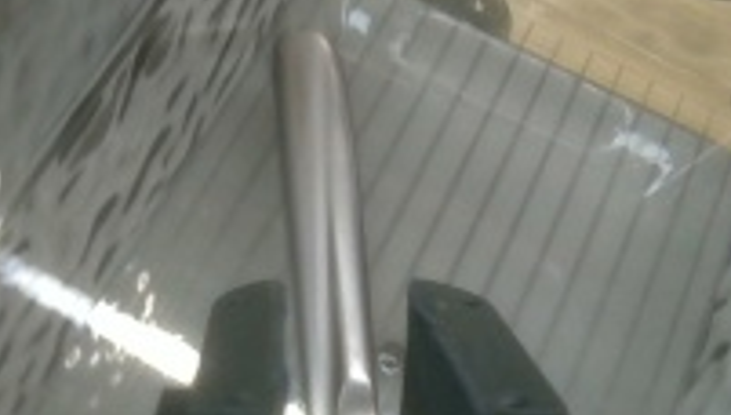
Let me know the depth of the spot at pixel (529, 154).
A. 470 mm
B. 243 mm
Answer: B.
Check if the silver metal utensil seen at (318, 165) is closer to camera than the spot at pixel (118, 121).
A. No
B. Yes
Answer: A.
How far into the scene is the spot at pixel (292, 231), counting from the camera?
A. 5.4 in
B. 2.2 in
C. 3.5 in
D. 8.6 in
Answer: D.
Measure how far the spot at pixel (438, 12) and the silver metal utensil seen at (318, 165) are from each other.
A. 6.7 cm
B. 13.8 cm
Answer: A.
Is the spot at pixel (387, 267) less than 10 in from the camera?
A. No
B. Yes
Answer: B.
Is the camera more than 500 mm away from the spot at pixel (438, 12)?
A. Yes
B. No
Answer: B.
